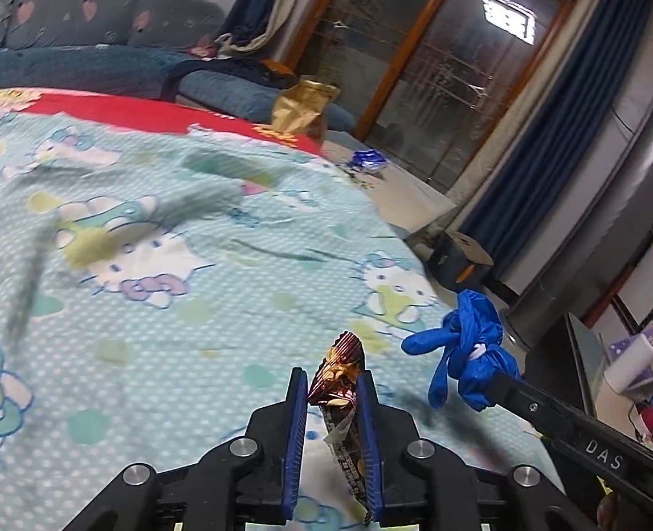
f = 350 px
### If I'm looking through this camera, how far away is the crumpled snack wrapper at (x=341, y=375)?
Estimated at 0.119 m.

### If I'm looking through this camera, how far away is the gold foil bag at (x=303, y=108)?
Estimated at 0.963 m.

### If I'm looking through this camera, how far away is the bunched blue glove at (x=466, y=348)?
Estimated at 0.188 m.

### If I'm looking through this camera, how far away is the small blue wrapper at (x=368, y=158)?
Estimated at 1.273 m.

### If I'm looking through this camera, how far away is the pale blue cat-print blanket at (x=107, y=262)?
Estimated at 0.199 m.

### If I'm looking through this camera, how far away is the spot at (x=313, y=85)?
Estimated at 0.921 m.

### The spot at (x=395, y=103) is how far from the camera?
I'd estimate 2.308 m.

### How far do you reckon the bunched blue glove at (x=466, y=348) is from the pale blue cat-print blanket at (x=107, y=262)?
Just about 0.232 m.

